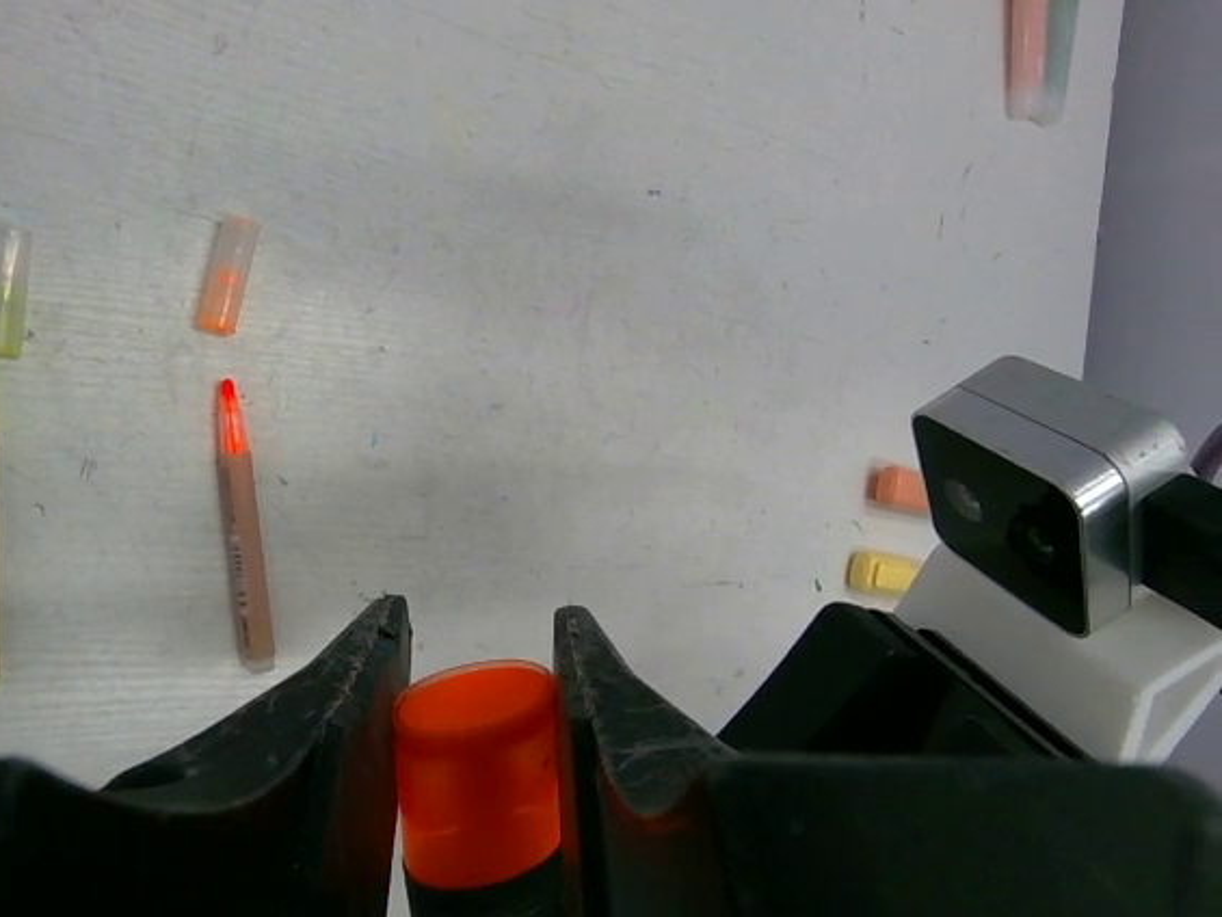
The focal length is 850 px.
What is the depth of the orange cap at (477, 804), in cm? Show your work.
Real span ≈ 3.8 cm
Edge pixels: (474, 665), (479, 885)
Span in the image = √((479 - 474)² + (885 - 665)²) = 220 px
Distance = focal length × real span / span in the image = 850 × 3.8 / 220 = 14.7 cm
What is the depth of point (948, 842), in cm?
3.2
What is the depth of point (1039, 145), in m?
0.55
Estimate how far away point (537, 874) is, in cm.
14.8
